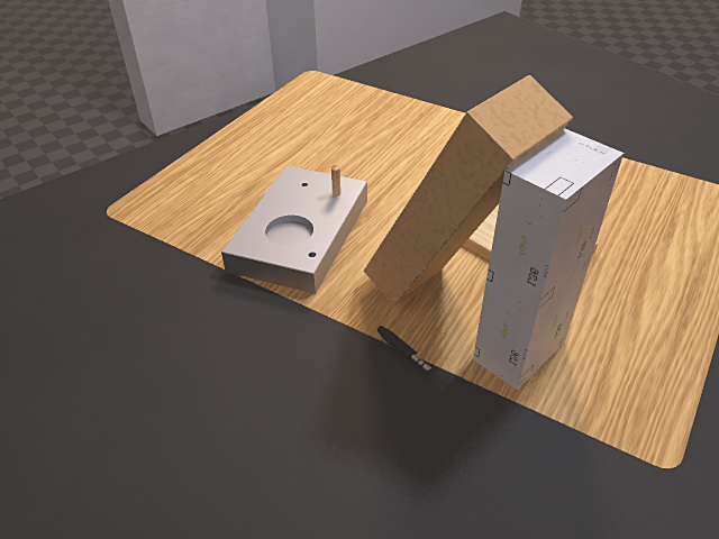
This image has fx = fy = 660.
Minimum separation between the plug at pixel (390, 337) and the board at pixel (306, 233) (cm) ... 5.2
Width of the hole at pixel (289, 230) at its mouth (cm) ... 3.2
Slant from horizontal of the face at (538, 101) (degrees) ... 25
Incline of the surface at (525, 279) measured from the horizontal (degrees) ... 90
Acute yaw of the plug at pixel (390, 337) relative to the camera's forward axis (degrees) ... 40
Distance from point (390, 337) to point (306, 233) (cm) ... 10.4
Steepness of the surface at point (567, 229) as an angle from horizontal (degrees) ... 90
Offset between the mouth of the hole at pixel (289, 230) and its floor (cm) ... 0.6
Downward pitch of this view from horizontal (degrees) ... 43
